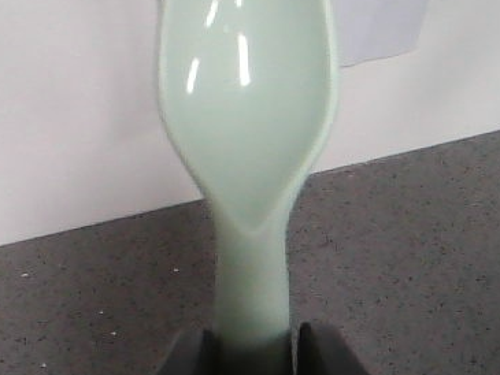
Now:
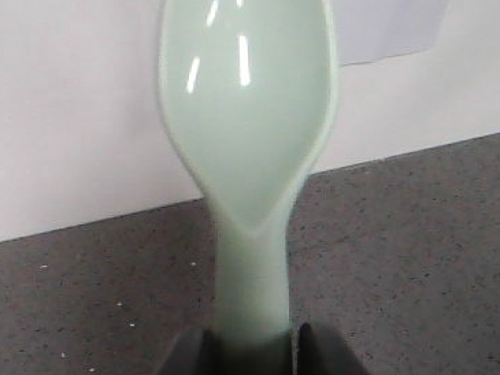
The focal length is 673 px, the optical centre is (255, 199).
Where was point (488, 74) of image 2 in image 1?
[470, 76]
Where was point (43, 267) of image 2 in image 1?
[23, 276]
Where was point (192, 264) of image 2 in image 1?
[175, 271]
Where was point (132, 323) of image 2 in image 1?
[114, 331]
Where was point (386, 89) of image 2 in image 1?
[368, 92]
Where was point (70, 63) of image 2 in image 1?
[47, 70]
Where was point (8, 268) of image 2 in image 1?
out of view
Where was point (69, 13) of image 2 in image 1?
[44, 19]
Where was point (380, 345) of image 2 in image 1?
[363, 350]
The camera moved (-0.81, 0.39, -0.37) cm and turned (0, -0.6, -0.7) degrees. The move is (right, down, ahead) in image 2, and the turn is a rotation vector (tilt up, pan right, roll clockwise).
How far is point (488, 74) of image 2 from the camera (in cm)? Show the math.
Same point in image 1: (470, 76)
Lens distortion: small
Corrected for the turn = (470, 76) rotated by (0, 0.6, 0.7) degrees = (479, 78)
Shift in x = 479 - 488 = -9 px, too small to triangulate
Depth ≈ 57.0 cm
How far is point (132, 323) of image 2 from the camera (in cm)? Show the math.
Same point in image 1: (114, 331)
Lens distortion: small
Corrected for the turn = (114, 331) rotated by (0, 0.6, 0.7) degrees = (120, 329)
Shift in x = 120 - 132 = -12 px
Pixels from centre = 120 - 255 = -135 px
Depth = (focal length × move right - pixels from centre × move ahead) / shift = (673 × (-0.81) - (-135) × (-0.37)) / (-12) = (-545.13 - 49.95) / (-12) = -595.08 / (-12) = 49.6 cm
